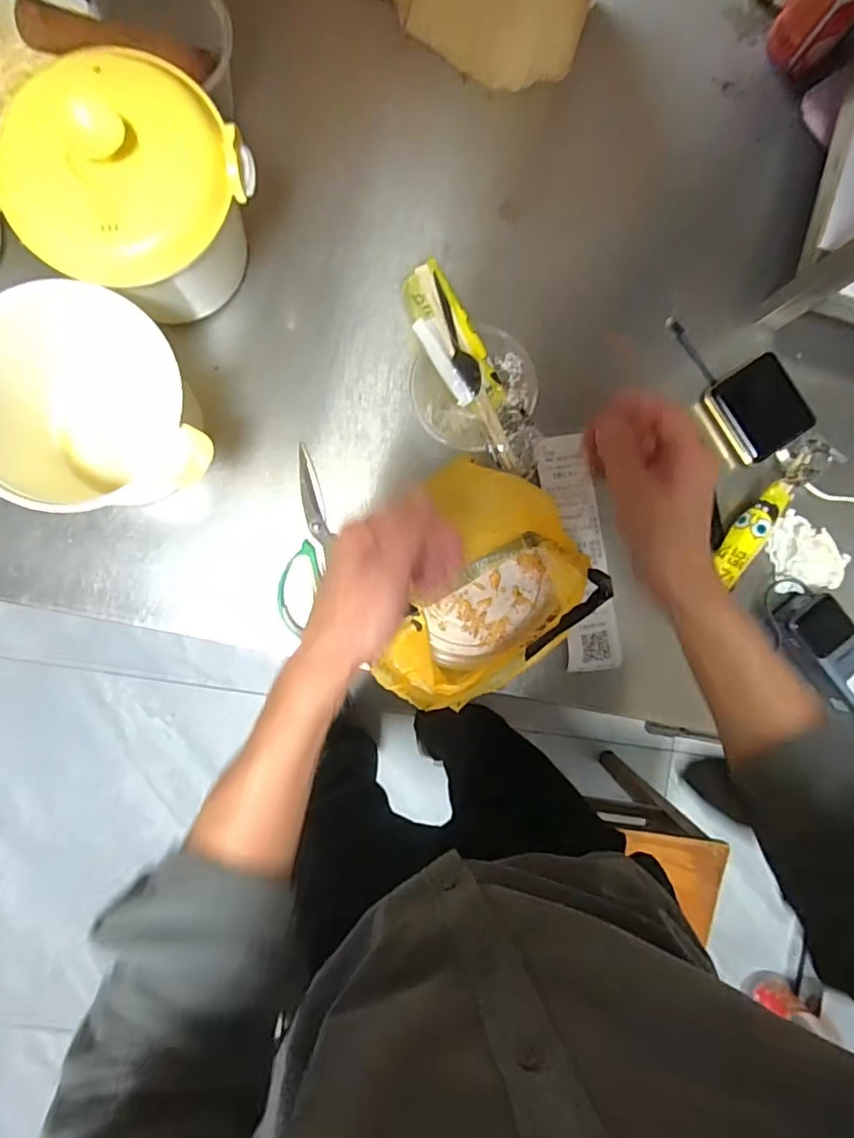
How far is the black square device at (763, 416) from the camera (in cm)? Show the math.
Edge pixels: (712, 438), (795, 384)
Physical size ~ 9.9 cm
Apparent size = sqrt((795 - 712)**2 + (438 - 384)**2) = 99 px
Focal length ~ 580 px
Depth = focal length * physical size / apparent size = 580 * 9.9 / 99 = 58.0 cm
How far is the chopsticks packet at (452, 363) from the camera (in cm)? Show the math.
Edge pixels: (410, 273), (516, 465)
Physical size ~ 19.8 cm
Apparent size = sqrt((516 - 410)**2 + (465 - 273)**2) = 219 px
Depth = focal length * physical size / apparent size = 580 * 19.8 / 219 = 52.4 cm
